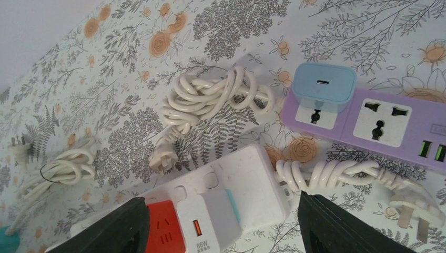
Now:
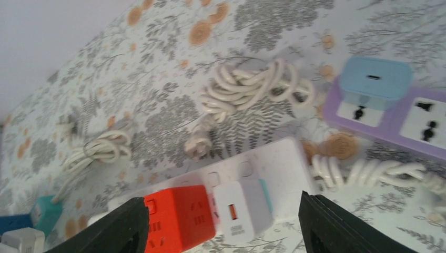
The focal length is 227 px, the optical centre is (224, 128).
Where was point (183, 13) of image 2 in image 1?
[142, 24]
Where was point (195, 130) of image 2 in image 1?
[159, 143]
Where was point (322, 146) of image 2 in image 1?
[286, 151]
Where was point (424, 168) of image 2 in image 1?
[378, 165]
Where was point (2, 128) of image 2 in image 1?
out of view
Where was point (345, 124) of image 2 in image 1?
[304, 128]
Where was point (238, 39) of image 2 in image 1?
[198, 48]
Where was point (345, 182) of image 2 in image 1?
[308, 185]
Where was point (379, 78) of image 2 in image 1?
[328, 83]
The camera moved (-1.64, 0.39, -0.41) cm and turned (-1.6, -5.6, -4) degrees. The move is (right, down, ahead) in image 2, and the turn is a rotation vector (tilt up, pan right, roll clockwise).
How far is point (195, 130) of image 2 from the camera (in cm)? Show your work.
Same point in image 1: (159, 143)
Lens distortion: small
With the camera's turn undone = (159, 143) rotated by (1.6, 5.6, 4) degrees = (182, 133)
Disparity in x = 182 − 195 = -13 px
Pixels from centre = 182 − 224 = -42 px
Depth = (focal length × move right − pixels from centre × move ahead) ÷ disparity = (227 × (-1.64) − (-42) × (-0.41)) ÷ (-13) = (-372.28 − 17.22) ÷ (-13) = -389.5 ÷ (-13) = 30.0 cm
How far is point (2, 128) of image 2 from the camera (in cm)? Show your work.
Same point in image 1: out of view, so can't triangulate
Depth ≈ 71.0 cm
